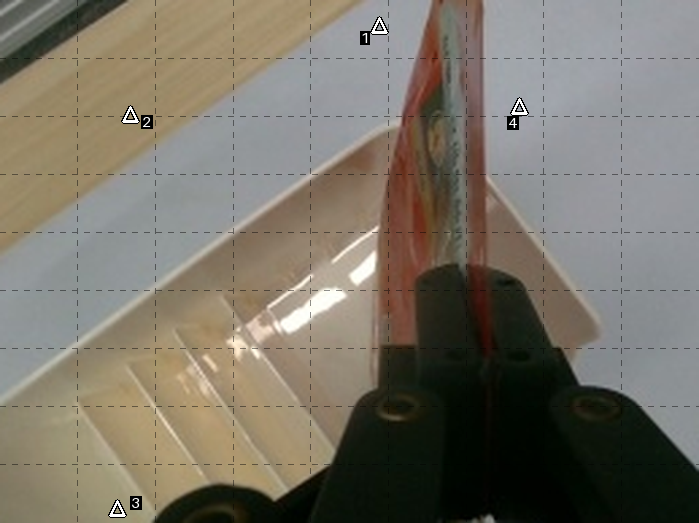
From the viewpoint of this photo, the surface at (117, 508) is 0.295 meters away.
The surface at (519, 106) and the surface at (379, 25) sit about 0.097 meters from each other.
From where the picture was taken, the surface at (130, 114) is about 0.368 meters away.
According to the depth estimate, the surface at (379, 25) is 0.352 meters from the camera.
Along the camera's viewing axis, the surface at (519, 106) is 0.335 meters out.
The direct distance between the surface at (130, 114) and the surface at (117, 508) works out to 0.222 meters.
